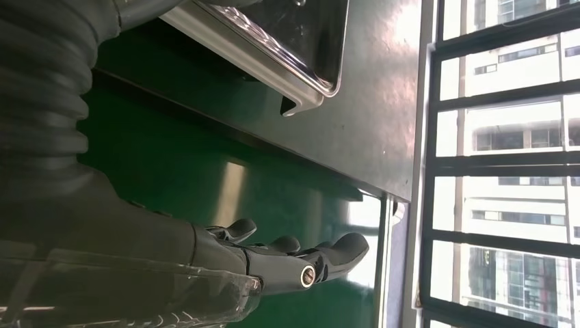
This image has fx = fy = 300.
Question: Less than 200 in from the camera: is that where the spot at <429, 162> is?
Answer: Yes.

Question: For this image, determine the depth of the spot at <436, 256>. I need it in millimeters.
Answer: 2501 mm.

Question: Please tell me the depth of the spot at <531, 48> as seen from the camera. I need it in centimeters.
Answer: 236.7 cm.

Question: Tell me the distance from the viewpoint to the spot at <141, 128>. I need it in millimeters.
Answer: 219 mm.

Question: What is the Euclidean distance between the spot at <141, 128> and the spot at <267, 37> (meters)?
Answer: 0.115 m.

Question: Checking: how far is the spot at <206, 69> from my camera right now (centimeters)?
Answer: 23.6 cm.

